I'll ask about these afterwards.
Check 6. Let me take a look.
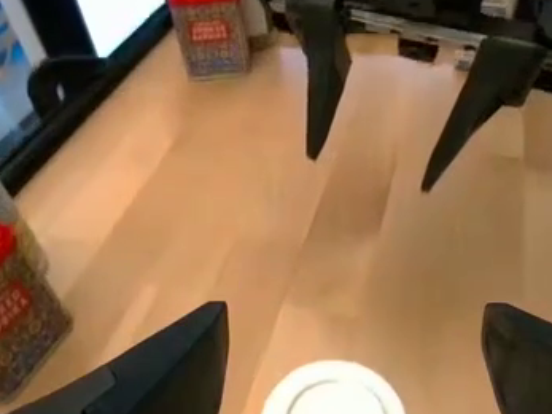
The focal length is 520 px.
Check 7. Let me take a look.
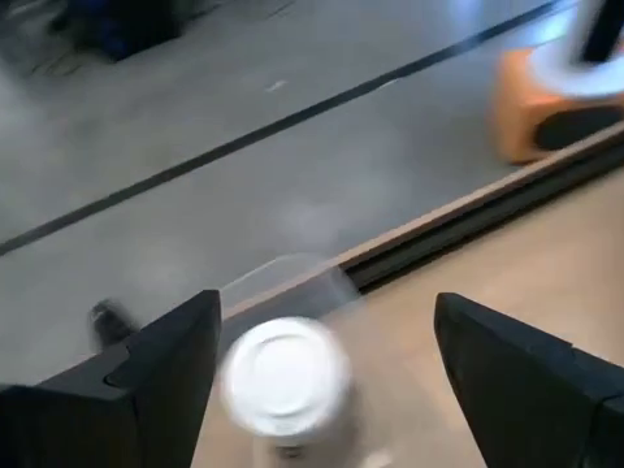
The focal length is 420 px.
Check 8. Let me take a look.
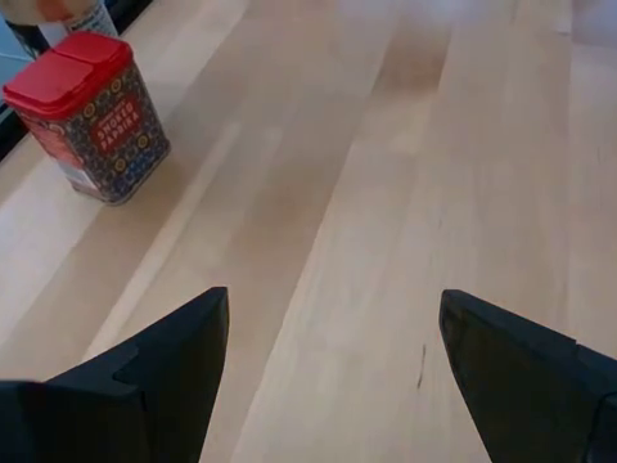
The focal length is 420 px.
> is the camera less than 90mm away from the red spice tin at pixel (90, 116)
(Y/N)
N
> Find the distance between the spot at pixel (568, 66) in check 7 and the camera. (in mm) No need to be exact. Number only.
1302
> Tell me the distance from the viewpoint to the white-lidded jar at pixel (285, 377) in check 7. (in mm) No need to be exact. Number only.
153
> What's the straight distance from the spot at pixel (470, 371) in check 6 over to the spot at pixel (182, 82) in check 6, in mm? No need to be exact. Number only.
387
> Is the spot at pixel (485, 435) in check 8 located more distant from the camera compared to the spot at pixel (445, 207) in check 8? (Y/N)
N
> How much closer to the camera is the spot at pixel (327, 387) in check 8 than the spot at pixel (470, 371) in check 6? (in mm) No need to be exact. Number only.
63
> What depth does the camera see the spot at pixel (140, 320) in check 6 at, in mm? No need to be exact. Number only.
317
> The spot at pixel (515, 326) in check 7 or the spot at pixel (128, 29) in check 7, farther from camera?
spot at pixel (128, 29) in check 7
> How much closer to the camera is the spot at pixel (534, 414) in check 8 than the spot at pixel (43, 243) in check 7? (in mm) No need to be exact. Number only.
1471
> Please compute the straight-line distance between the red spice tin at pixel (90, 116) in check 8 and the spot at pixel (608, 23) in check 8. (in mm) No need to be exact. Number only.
414
